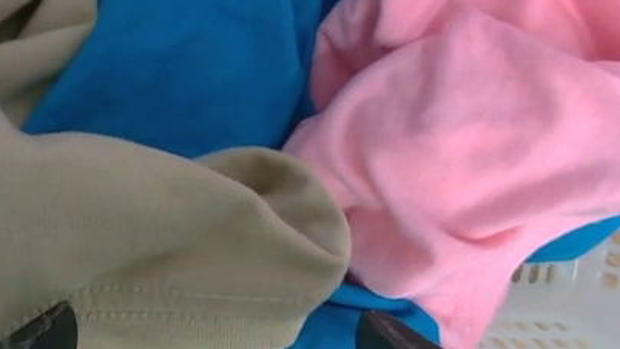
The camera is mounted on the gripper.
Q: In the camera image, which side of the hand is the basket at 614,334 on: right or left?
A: right
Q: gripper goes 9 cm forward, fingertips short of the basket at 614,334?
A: no
